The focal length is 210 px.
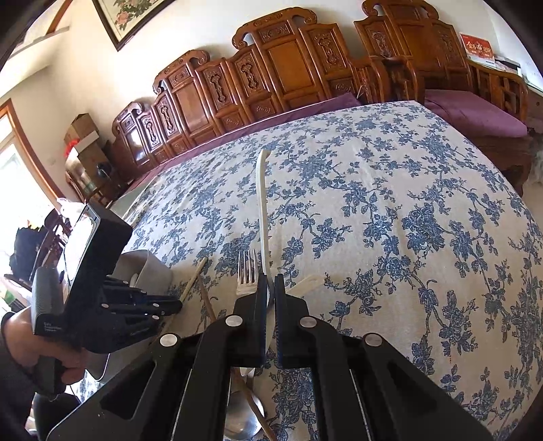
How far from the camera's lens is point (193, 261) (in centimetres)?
29.4

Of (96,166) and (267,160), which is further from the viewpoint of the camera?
(96,166)

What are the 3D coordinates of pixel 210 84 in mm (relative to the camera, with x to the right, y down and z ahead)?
(-387, -938, 1077)

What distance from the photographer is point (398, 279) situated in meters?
0.162

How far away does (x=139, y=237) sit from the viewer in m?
0.439

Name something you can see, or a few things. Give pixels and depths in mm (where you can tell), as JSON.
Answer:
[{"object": "fork", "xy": [247, 271], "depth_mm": 241}, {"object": "white spoon", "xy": [262, 203]}, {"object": "grey tray", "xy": [149, 271], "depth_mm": 245}]

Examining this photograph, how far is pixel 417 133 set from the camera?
301 mm

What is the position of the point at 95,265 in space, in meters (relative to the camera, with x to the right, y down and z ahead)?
(-0.124, 0.026, 0.108)

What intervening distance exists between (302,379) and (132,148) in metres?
2.079

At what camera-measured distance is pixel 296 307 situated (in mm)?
93

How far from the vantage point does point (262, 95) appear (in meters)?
1.060

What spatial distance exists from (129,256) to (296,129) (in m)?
0.480

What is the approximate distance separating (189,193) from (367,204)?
39.8 cm

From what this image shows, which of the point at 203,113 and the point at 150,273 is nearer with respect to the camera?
the point at 150,273

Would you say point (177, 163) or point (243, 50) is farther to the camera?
point (177, 163)

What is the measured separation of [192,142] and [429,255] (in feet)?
5.042

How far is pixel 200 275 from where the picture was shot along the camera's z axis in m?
0.268

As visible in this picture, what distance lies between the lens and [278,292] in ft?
0.340
